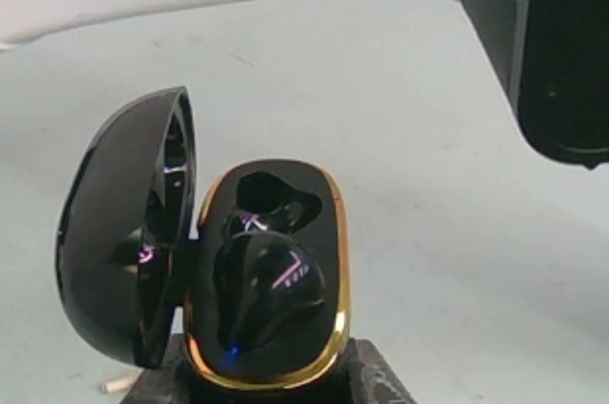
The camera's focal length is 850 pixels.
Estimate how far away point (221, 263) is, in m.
0.120
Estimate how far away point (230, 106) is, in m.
0.643
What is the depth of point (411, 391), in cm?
48.2
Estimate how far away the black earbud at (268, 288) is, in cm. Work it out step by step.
True size ~ 1.5 cm
Endpoints: (216, 294), (324, 283)
Apparent size = sqrt((324 - 216)**2 + (294 - 283)**2) = 109 px
Depth = focal length * true size / apparent size = 850 * 1.5 / 109 = 11.7 cm
